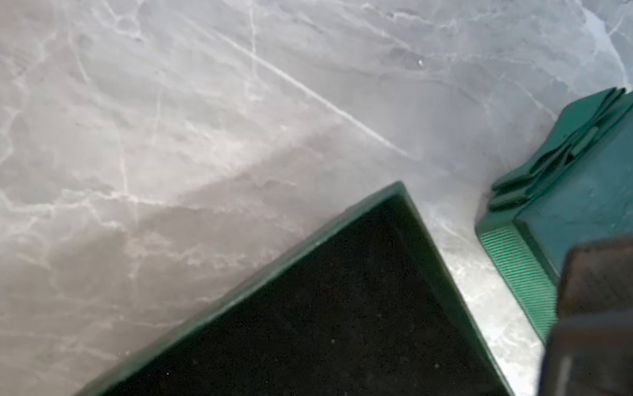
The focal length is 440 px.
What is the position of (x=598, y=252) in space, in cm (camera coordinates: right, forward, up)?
(5.1, 7.7, -0.9)

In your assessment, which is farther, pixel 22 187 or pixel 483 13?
pixel 483 13

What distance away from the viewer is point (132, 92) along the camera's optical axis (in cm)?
12.3

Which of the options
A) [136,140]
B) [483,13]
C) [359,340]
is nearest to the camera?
[359,340]

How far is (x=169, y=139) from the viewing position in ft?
0.41

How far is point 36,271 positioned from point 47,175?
0.02 m

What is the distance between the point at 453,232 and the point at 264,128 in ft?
0.23

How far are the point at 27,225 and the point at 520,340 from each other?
149 mm

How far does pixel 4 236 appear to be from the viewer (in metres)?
0.11

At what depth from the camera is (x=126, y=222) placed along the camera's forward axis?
0.12 m

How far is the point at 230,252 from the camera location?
0.12 m

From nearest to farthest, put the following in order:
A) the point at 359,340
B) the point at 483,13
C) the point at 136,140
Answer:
the point at 359,340 → the point at 136,140 → the point at 483,13

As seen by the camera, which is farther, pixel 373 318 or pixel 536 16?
pixel 536 16

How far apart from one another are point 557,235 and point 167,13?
128 millimetres

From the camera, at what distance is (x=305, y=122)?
13.7cm

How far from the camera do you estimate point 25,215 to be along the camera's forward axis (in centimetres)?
10.9

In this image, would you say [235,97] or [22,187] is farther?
[235,97]

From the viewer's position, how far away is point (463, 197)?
0.15 m

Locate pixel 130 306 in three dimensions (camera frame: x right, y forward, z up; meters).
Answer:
(-0.046, 0.111, -0.026)

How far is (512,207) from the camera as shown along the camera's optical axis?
0.14 meters

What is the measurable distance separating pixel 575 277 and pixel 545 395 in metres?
0.03

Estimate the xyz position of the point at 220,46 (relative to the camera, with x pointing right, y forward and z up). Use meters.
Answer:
(-0.027, 0.134, 0.039)

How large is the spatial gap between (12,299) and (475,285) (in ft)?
0.43
